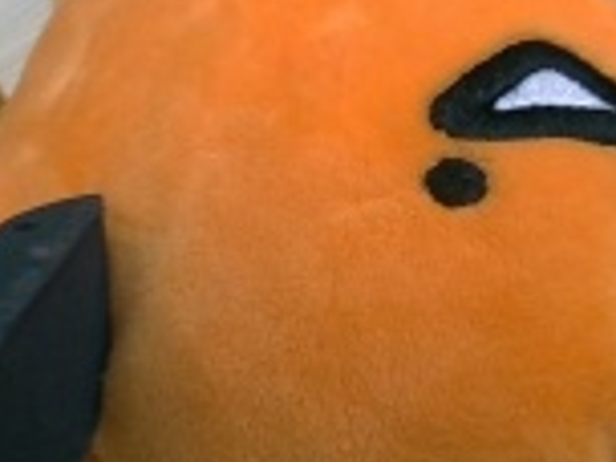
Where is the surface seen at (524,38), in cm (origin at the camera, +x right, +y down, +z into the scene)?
(2.2, -2.0, 8.9)

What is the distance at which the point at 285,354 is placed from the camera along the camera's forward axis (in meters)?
0.079

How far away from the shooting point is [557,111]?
0.283ft

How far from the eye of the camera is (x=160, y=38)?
3.68 inches

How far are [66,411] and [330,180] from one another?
0.103ft

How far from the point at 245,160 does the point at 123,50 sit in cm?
2.2

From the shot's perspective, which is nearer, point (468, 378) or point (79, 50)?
point (468, 378)

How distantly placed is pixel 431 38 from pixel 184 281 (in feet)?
0.113

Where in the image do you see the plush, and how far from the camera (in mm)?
[378, 318], 78 mm

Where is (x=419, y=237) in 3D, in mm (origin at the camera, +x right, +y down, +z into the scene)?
(10, 0, 80)

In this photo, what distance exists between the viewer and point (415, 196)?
82 millimetres

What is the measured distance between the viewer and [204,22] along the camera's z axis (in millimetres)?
94

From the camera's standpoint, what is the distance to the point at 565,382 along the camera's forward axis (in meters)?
0.077

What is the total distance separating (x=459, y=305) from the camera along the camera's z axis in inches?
3.07

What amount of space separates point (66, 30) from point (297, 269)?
0.148 ft

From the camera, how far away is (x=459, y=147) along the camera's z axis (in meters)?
0.084
